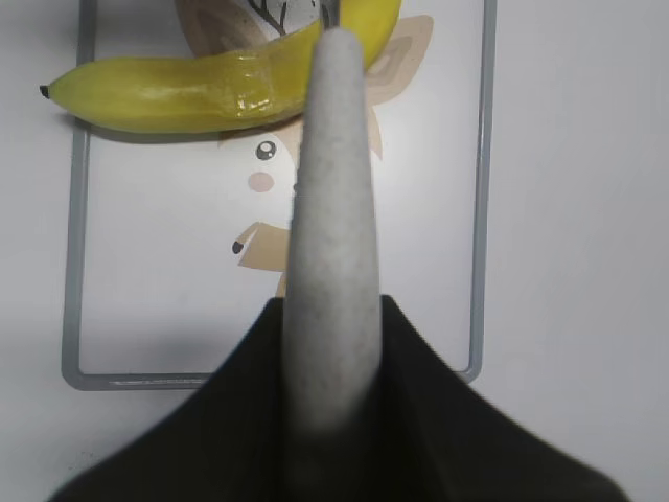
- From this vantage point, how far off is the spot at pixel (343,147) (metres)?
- roughly 0.099 metres
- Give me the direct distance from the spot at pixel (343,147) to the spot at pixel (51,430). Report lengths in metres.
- roughly 0.243 metres
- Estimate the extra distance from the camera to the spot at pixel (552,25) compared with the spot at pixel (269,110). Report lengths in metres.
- roughly 0.052 metres
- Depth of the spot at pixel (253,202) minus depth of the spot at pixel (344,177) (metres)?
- roughly 0.172 metres
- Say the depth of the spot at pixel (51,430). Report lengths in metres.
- roughly 0.258 metres
